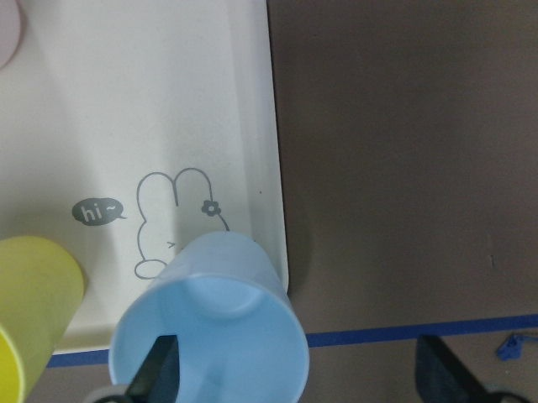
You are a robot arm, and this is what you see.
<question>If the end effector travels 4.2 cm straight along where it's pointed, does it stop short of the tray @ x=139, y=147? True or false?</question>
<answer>true</answer>
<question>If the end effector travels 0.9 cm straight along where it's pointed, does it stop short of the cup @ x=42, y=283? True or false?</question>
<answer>true</answer>
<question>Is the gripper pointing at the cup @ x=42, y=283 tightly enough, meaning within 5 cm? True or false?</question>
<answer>false</answer>
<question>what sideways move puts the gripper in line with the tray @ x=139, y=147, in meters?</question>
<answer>0.084 m left, more or less.</answer>
